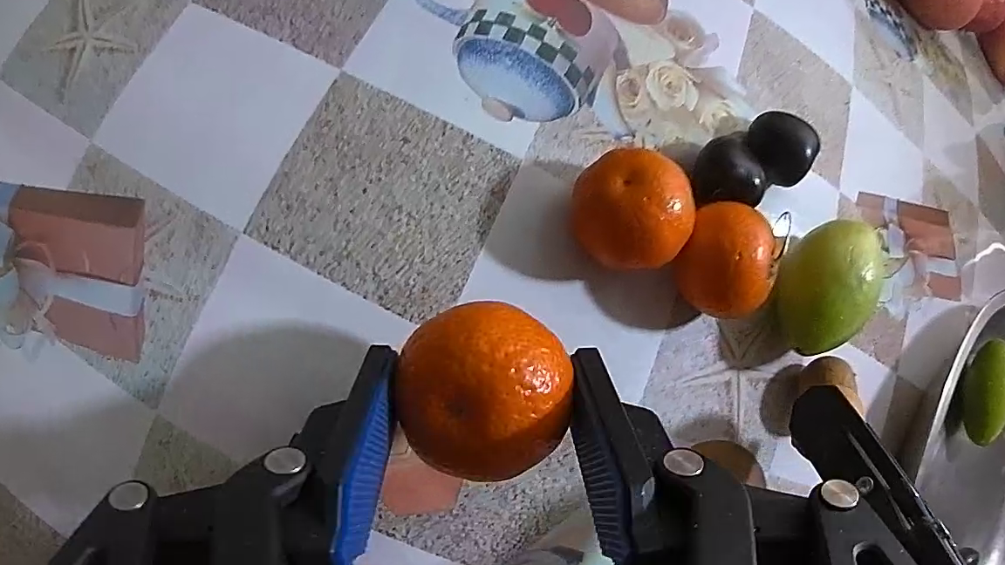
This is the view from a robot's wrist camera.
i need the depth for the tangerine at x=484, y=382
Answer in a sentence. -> Measured from the camera, the tangerine at x=484, y=382 is 10 cm away.
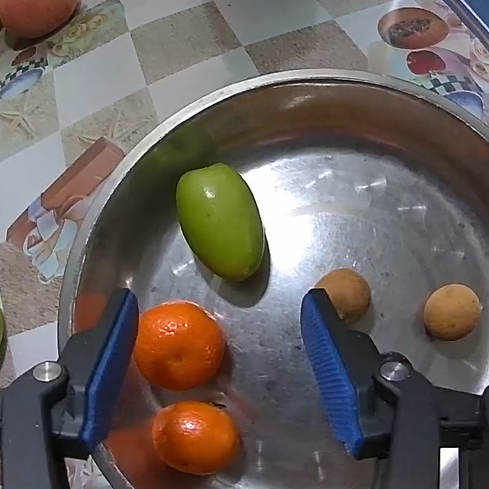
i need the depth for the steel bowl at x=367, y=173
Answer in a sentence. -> Measured from the camera, the steel bowl at x=367, y=173 is 19 cm away.
